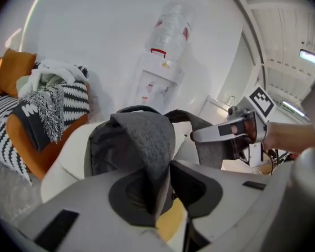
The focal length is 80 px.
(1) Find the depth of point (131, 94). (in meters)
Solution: 0.451 meters.
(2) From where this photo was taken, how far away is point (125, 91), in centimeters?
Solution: 69.7 centimeters.
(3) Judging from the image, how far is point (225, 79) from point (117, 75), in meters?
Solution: 1.459 meters.
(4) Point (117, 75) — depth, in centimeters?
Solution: 59.8 centimeters.
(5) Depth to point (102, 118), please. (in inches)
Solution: 30.4 inches.
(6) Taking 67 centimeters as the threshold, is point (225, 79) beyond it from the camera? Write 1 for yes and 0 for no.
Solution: 1
